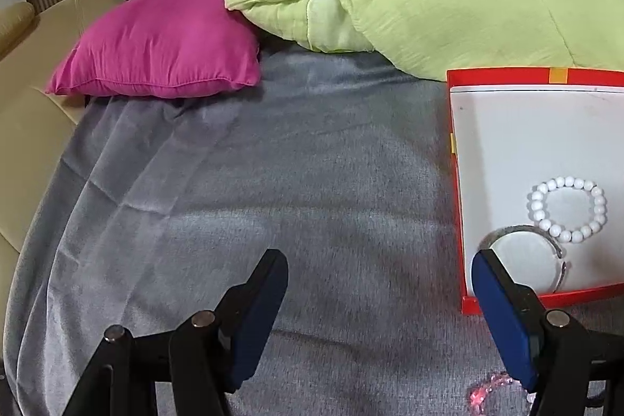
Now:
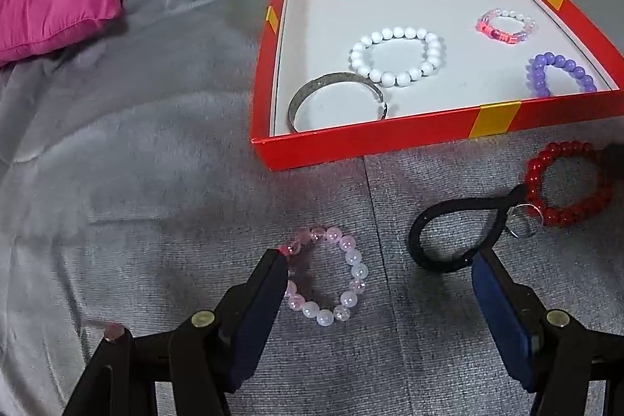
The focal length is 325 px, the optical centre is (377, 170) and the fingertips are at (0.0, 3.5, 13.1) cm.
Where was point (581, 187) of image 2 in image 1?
out of view
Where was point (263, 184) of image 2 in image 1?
[458, 327]
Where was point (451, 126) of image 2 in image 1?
[615, 290]
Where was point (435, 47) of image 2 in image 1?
[600, 203]
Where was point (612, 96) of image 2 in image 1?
out of view
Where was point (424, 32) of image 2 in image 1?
[590, 185]
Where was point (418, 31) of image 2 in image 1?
[585, 183]
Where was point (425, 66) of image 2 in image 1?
[593, 224]
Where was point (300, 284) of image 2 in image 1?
out of view
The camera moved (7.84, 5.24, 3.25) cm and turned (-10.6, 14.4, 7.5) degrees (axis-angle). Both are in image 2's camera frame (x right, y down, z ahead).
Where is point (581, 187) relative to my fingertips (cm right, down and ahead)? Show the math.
Match in image 1: out of view, so can't triangulate
Depth by eye: about 16.4 cm
Right of the camera: about 12.0 cm
Down from the camera: about 1.0 cm
Offset = (right, down, depth) - fingertips = (12.0, 1.0, 16.4) - (0.0, 3.5, 13.1) = (12.0, -2.5, 3.3) cm
Between the fingers? no
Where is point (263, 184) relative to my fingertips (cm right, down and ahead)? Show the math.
Match in image 1: (458, 327)
Lens distortion: too large to triangulate
Depth by eye: about 17.9 cm
Right of the camera: about -6.5 cm
Down from the camera: about 0.8 cm
Offset = (right, down, depth) - fingertips = (-6.5, 0.8, 17.9) - (0.0, 3.5, 13.1) = (-6.5, -2.7, 4.8) cm
Between the fingers? no
